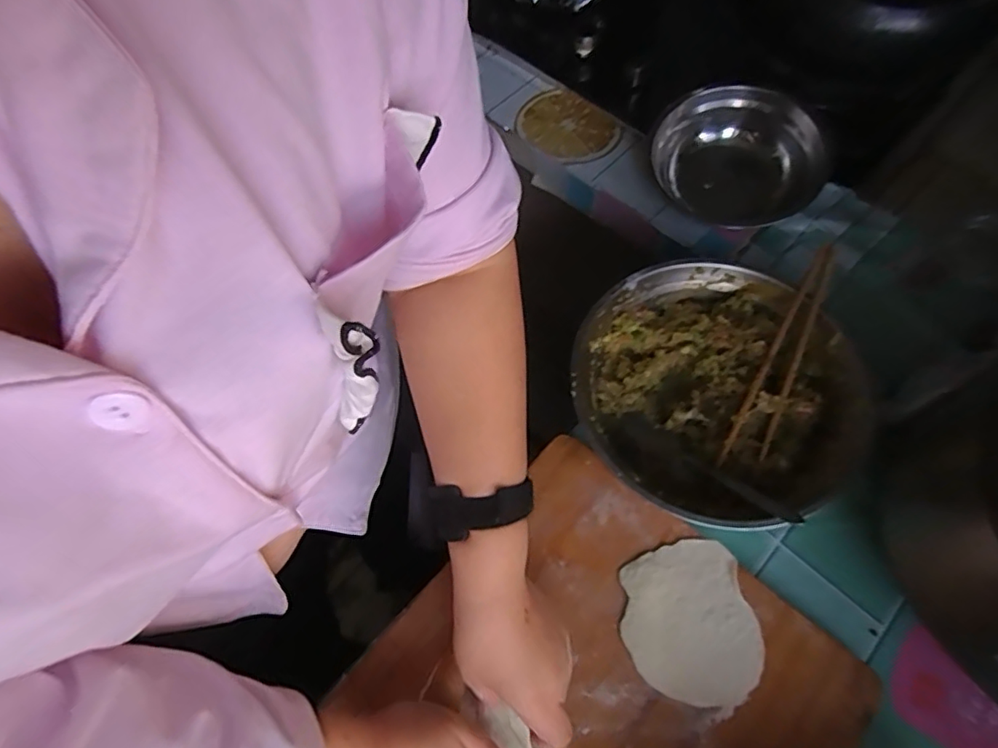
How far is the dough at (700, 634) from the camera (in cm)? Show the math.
Edges: (696, 538), (696, 708)
Real size ≈ 13.8 cm
Size in the image = 708 − 538 = 170 px
Focal length ≈ 570 px
Depth = focal length × real size ÷ size in the image = 570 × 13.8 ÷ 170 = 46.3 cm
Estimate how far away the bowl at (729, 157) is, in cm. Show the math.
Edges: (649, 159), (832, 159)
Real size ≈ 22.4 cm
Size in the image = 832 − 649 = 183 px
Depth = focal length × real size ÷ size in the image = 570 × 22.4 ÷ 183 = 69.8 cm
